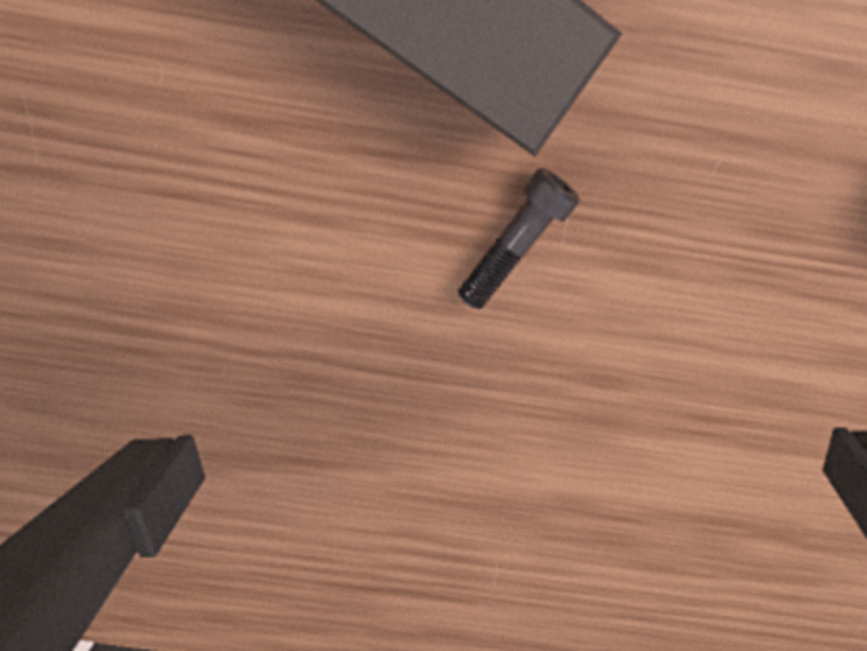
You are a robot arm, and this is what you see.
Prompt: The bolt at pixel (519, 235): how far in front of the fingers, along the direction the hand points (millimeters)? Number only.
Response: 92

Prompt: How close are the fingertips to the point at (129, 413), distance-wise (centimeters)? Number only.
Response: 19.2

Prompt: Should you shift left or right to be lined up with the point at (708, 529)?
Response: right

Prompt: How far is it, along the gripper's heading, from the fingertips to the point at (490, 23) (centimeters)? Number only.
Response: 5.7

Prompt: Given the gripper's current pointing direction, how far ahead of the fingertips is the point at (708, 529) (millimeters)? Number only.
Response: 102

